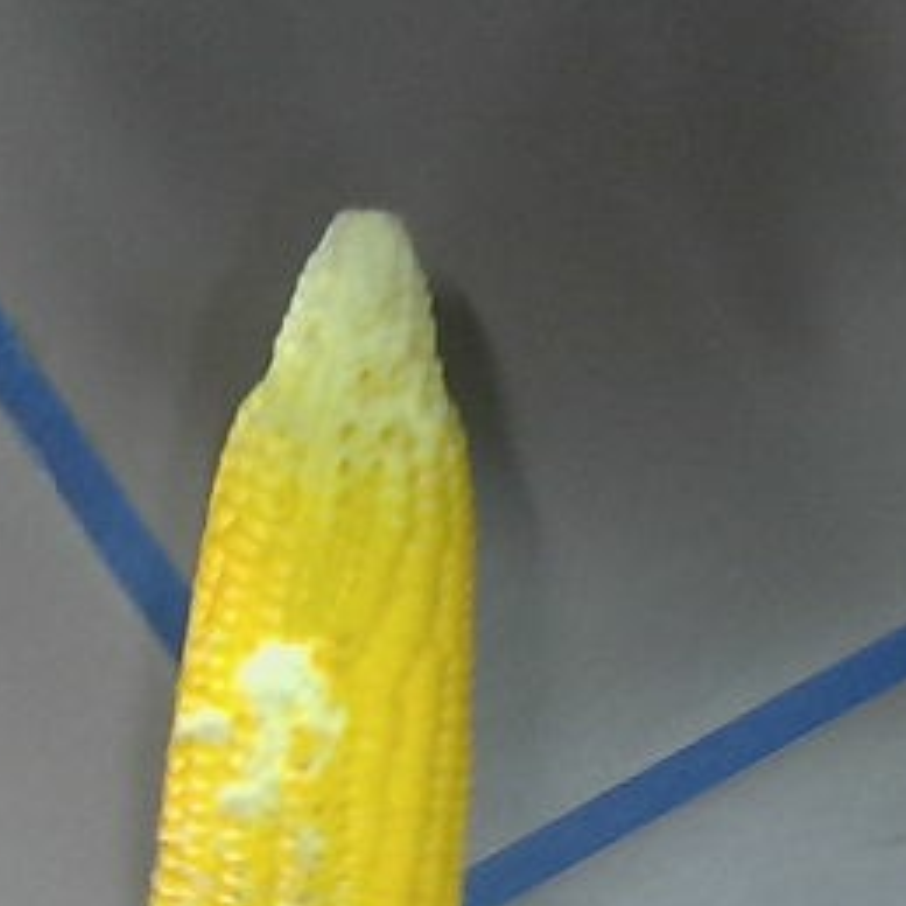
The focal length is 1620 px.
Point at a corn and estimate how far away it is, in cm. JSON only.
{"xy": [327, 799], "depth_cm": 25.9}
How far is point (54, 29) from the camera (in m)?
0.268
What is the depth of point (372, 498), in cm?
25.5
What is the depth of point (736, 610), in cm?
30.7
